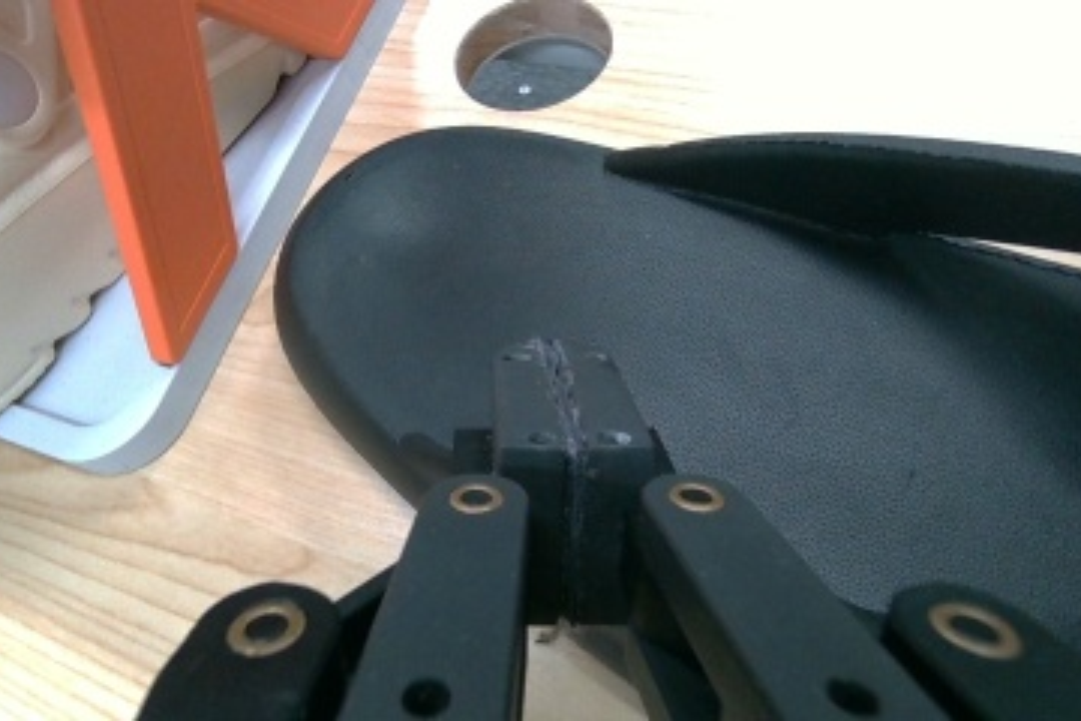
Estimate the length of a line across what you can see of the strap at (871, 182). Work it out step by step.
Actual size ≈ 2.0 cm
Opposite edges: (866, 234), (876, 135)
Size in pixels = √((876 - 866)² + (234 - 135)²) = 100 px
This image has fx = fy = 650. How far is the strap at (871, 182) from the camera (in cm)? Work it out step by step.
Distance = focal length × actual size / size in pixels = 650 × 2.0 / 100 = 13.0 cm
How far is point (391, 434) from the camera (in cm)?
14.1
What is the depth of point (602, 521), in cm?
7.9
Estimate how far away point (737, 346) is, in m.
0.135
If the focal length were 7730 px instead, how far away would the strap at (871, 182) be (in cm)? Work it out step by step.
Distance = focal length × actual size / size in pixels = 7730 × 2.0 / 100 = 154.6 cm
